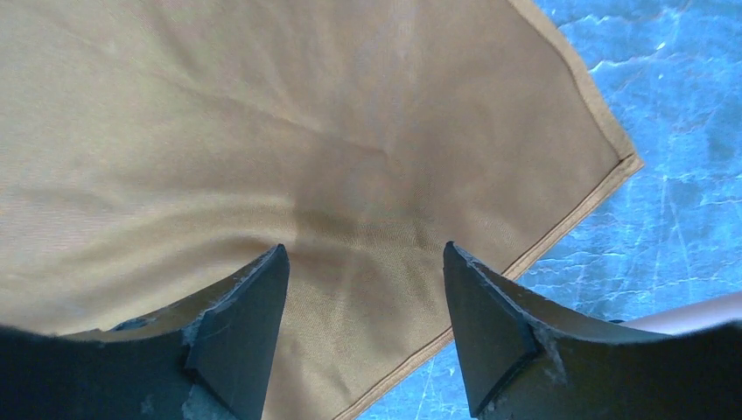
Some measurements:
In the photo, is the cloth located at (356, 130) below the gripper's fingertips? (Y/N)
N

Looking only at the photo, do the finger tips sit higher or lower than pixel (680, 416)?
higher

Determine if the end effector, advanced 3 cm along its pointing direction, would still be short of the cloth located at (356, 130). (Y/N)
Y

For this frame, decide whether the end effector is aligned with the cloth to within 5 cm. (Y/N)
Y

